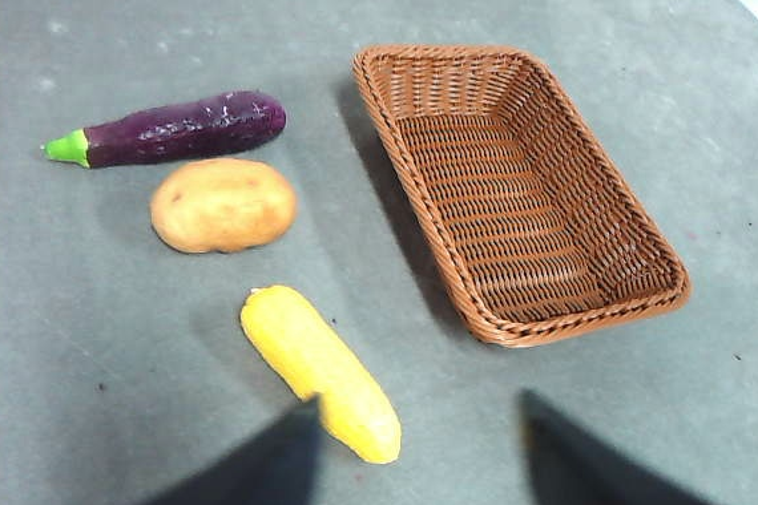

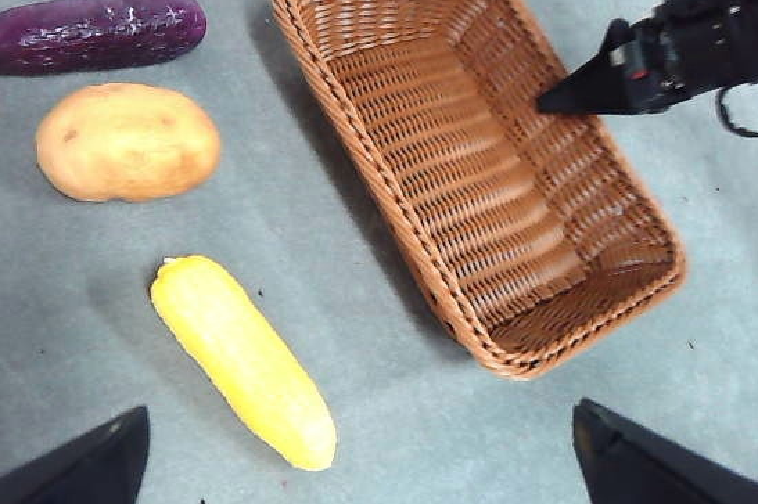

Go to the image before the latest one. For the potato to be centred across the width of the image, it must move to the right.
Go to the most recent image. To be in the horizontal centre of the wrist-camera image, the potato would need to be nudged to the right.
